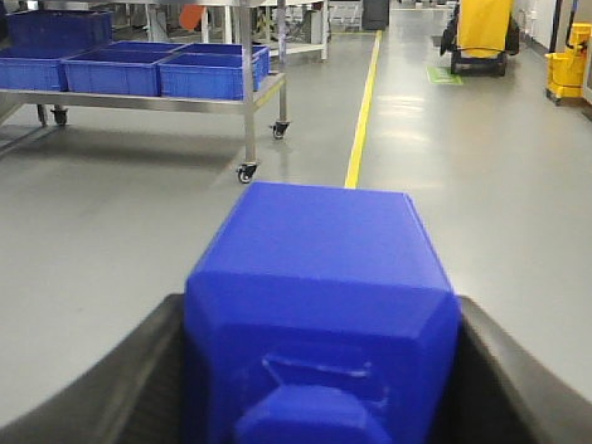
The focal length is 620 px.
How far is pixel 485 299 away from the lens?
2.034m

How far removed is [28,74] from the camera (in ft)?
9.895

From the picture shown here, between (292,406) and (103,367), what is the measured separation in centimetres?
2.8

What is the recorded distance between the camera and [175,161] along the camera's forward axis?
3237 millimetres

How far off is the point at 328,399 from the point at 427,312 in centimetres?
2.2

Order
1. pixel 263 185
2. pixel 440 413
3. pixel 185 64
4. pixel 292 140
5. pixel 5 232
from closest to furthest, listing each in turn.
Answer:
pixel 440 413 < pixel 263 185 < pixel 5 232 < pixel 185 64 < pixel 292 140

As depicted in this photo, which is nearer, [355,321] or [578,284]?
[355,321]

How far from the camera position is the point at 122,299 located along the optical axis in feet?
6.762

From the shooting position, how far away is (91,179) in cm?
302.3

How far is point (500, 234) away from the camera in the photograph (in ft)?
8.144

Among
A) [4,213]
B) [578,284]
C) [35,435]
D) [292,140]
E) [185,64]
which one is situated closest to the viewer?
[35,435]

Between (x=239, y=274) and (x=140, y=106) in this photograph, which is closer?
(x=239, y=274)

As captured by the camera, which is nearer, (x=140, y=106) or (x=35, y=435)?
(x=35, y=435)

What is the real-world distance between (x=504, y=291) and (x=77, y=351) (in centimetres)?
134.0

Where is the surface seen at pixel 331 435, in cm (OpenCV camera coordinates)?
(0.5, 2.9, 8.8)

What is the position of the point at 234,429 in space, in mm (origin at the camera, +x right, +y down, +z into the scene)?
(-9, 32, 100)

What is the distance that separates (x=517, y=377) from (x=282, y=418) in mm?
33

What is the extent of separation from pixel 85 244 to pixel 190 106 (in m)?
0.839

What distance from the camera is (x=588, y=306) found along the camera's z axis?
78.84 inches

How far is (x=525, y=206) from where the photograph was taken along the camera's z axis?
2.724 metres

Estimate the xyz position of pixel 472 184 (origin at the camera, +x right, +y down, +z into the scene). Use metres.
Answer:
(0.852, -0.181, 2.977)

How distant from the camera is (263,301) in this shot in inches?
5.04
